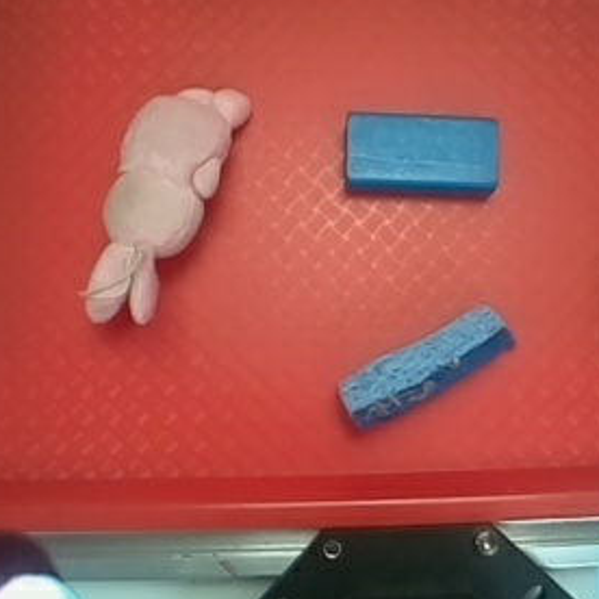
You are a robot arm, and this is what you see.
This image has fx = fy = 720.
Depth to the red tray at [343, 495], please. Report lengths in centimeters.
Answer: Close to 27.8 cm.
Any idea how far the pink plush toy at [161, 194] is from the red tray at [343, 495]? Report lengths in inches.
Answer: Roughly 5.4 in in a straight line.
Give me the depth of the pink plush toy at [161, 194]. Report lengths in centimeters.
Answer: Roughly 28.0 cm.
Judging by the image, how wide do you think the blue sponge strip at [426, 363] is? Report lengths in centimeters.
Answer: That'd be about 2.3 cm.
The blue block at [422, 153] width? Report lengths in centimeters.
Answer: Looks like 3.3 cm.
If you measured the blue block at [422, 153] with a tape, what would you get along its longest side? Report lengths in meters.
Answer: About 0.064 m, I think.
